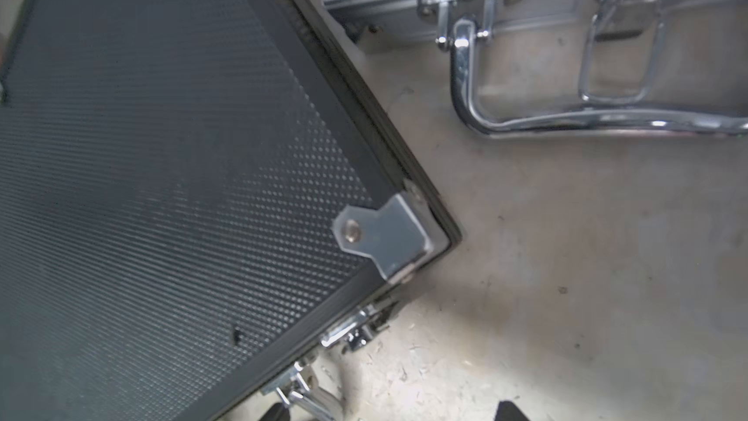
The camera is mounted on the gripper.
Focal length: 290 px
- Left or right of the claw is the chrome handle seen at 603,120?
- right
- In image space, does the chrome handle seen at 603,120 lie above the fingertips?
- yep
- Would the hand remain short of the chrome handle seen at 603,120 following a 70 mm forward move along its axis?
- nope
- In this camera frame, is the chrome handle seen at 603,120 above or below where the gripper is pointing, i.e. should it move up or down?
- up
